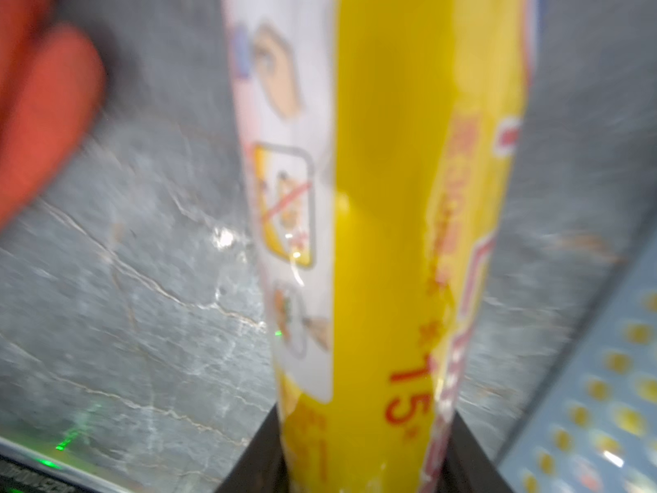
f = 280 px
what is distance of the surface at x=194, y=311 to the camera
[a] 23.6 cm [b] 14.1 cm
b
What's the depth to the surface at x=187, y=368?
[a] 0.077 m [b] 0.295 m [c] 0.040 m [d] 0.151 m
d
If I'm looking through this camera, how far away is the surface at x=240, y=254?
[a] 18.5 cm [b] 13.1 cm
b
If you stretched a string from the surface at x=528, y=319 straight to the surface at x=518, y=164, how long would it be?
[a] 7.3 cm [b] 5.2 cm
a
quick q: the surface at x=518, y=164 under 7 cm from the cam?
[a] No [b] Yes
a
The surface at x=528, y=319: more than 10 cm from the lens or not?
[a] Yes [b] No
a
